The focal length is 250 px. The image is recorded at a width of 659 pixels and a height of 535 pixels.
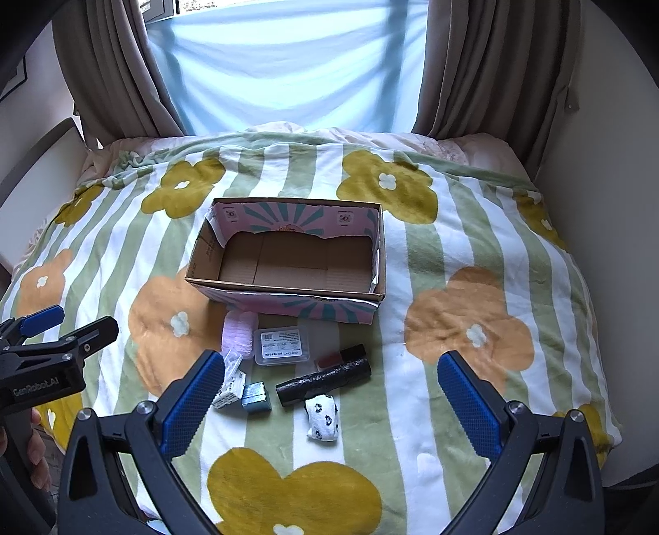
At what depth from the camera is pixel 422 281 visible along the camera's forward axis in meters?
0.464

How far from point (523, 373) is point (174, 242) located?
0.787 m

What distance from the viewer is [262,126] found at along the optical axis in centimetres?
68.9

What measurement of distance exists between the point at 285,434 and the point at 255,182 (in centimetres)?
57.6

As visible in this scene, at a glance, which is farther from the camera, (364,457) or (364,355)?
(364,355)

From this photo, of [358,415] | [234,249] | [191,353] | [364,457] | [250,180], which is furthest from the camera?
[250,180]

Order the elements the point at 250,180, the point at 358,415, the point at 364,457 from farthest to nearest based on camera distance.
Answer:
1. the point at 250,180
2. the point at 358,415
3. the point at 364,457

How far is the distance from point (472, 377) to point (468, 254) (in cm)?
43.6

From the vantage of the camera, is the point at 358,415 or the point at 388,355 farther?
the point at 388,355

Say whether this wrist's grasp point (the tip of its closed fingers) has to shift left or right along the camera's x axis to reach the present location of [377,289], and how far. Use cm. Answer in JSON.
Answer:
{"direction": "right", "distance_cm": 6.9}

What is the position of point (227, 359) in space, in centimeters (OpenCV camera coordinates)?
(-15.8, 12.2, 35.6)

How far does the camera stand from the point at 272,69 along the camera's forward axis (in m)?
0.717

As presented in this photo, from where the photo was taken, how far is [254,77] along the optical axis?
73.9 centimetres

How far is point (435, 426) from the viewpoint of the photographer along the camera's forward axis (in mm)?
318

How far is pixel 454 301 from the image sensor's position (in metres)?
0.443

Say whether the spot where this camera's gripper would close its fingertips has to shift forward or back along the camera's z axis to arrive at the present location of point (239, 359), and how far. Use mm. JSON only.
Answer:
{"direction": "forward", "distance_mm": 220}

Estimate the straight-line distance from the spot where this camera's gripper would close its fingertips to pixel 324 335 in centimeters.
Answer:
29.6

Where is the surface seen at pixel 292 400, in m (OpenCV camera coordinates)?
(-0.055, 0.175, 0.341)

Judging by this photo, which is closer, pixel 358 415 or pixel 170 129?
pixel 358 415

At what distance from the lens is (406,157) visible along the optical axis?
24.61 inches

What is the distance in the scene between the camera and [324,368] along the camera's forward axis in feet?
1.259

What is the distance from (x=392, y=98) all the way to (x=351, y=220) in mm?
771

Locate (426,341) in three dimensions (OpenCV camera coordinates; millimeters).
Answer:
(173, 108, 422)

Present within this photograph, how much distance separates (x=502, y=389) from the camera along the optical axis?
338 millimetres

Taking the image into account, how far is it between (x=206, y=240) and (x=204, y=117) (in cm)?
86.3

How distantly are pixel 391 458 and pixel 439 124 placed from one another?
3.162 feet

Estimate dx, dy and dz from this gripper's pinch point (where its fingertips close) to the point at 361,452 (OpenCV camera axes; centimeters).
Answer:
(4.3, 20.8, 16.9)
